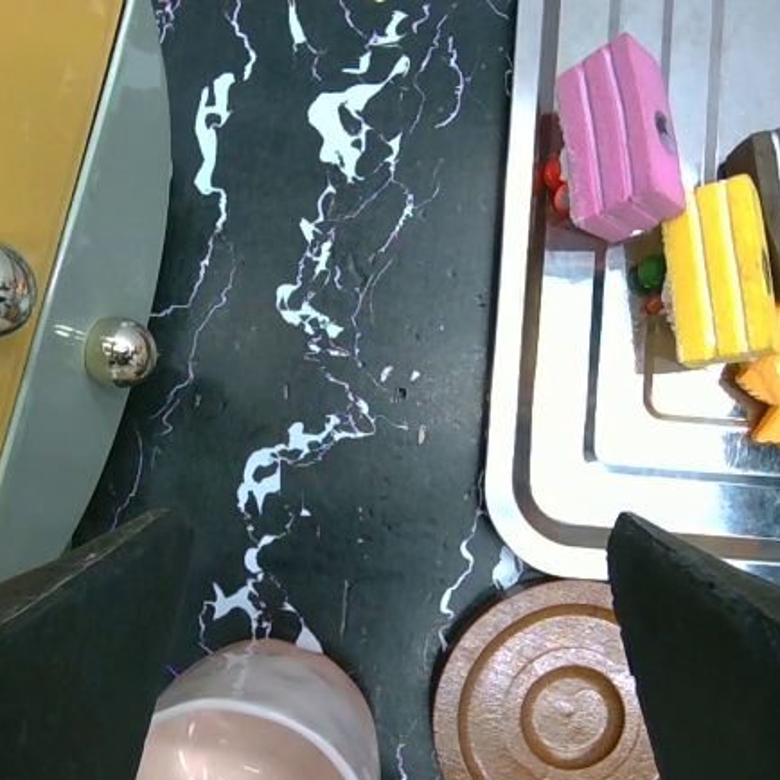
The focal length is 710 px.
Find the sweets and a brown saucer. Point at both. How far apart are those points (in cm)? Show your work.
Sweets: at (714, 270), depth ~ 25.4 cm
Brown saucer: at (561, 719), depth ~ 27.5 cm
Difference across the image ~ 17.9 cm
Depth difference = 27.5 - 25.4 = 2.1 cm
Distance = sqrt(difference across the image**2 + depth difference**2) = sqrt(17.9**2 + 2.1**2) = 18.0 cm
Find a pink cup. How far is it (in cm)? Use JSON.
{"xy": [252, 764], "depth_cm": 27.2}
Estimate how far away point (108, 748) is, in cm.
11.0
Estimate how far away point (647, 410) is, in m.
0.287
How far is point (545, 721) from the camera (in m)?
0.275
